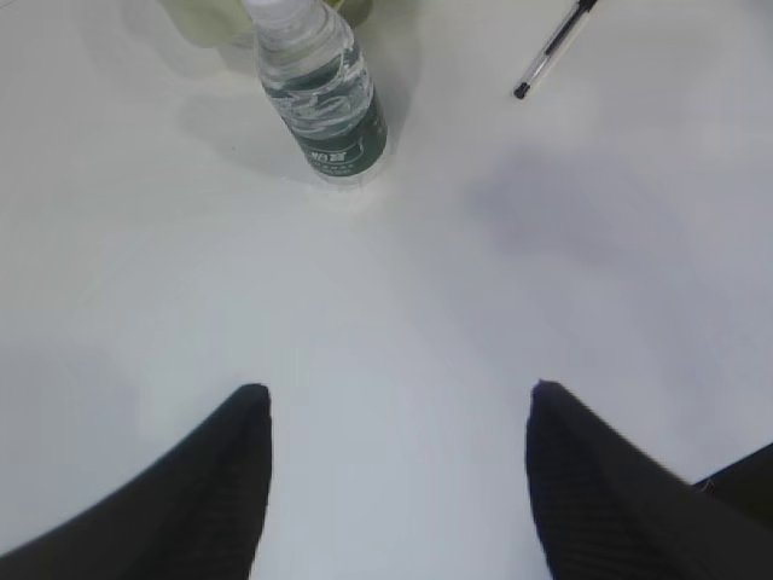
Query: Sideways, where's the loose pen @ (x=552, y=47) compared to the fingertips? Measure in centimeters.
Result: Best guess: 11.4 centimeters right.
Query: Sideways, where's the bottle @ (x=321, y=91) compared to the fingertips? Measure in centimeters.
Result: Best guess: 3.8 centimeters left.
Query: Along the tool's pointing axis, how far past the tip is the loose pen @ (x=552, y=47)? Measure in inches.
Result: Close to 14.1 inches.
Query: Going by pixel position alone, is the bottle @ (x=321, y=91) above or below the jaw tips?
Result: In the image, the bottle @ (x=321, y=91) is above the jaw tips.
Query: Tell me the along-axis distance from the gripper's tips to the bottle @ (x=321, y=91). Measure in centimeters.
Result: Roughly 22.2 centimeters.
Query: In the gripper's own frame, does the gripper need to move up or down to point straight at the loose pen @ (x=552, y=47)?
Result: You'd move up.
